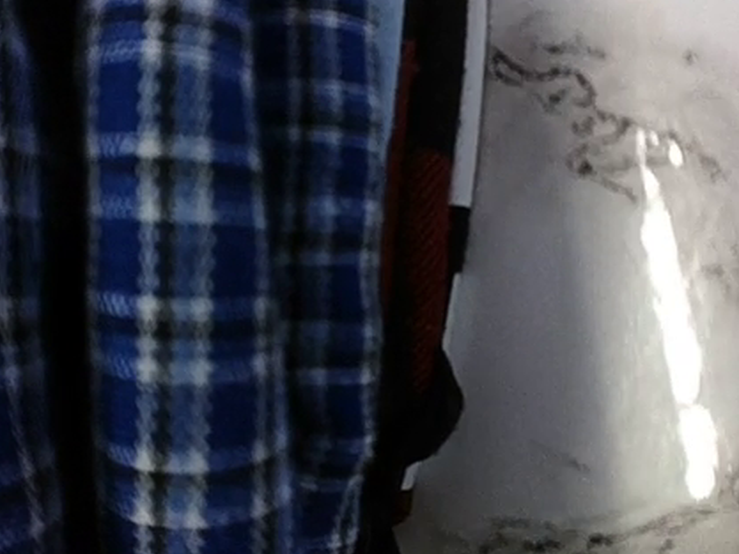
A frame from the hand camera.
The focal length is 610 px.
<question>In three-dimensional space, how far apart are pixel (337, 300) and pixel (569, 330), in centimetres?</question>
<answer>3.8 centimetres</answer>
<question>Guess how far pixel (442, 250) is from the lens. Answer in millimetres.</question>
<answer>87 millimetres</answer>
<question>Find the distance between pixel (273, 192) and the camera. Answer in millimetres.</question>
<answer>60 millimetres</answer>
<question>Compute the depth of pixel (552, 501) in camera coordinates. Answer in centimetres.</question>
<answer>8.3 centimetres</answer>
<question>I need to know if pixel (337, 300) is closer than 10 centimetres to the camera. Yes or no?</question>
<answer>yes</answer>
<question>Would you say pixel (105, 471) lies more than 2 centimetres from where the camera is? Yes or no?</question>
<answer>yes</answer>
